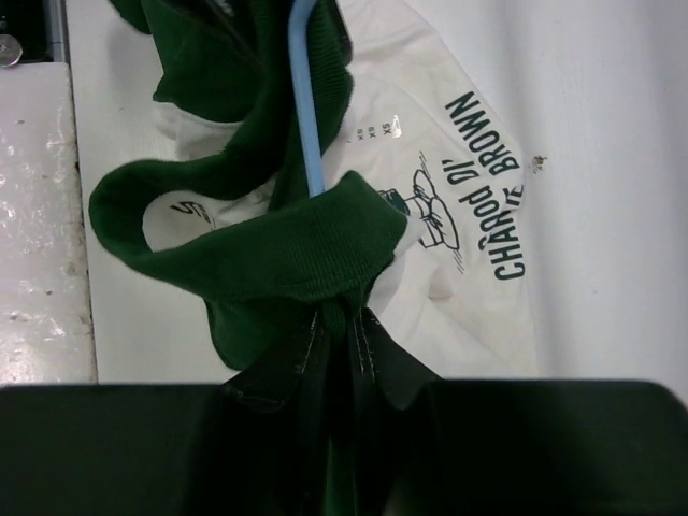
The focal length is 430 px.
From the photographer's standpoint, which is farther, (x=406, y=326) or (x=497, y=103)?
(x=497, y=103)

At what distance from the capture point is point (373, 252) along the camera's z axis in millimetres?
120

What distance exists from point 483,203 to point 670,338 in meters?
0.24

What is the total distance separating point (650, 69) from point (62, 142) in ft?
1.93

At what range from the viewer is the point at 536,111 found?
0.42 m

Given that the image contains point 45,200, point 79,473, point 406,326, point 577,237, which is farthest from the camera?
point 577,237

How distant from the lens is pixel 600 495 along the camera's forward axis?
28mm

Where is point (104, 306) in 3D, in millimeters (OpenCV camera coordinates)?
(-213, 46, 380)

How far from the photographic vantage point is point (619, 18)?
0.44 meters

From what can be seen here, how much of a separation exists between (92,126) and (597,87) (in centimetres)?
49.8

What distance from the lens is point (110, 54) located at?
15.45 inches

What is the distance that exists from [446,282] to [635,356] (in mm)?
219

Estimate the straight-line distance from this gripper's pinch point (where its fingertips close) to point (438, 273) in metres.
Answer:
0.25

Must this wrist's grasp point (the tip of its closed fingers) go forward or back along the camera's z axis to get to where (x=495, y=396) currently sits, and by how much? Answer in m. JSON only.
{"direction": "back", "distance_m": 0.117}

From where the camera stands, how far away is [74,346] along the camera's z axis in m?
0.38

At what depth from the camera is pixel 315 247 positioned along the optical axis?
0.12 metres

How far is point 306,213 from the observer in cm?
11.8

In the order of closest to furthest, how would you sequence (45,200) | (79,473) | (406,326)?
(79,473) → (406,326) → (45,200)

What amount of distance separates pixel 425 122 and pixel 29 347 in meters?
0.42

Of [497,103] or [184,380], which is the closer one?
[184,380]

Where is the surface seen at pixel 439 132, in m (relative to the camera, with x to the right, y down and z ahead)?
(0.096, -0.121, 0.413)

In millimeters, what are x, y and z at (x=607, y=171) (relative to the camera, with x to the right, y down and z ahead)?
(273, -87, 428)

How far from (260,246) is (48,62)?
0.40 m

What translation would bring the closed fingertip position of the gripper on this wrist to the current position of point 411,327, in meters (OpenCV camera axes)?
(0.059, 0.039, 0.208)

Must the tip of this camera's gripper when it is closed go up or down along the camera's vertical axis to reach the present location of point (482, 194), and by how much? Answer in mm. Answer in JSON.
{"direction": "up", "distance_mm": 79}

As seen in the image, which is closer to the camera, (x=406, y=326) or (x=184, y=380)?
(x=406, y=326)

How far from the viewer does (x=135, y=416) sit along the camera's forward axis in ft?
0.10
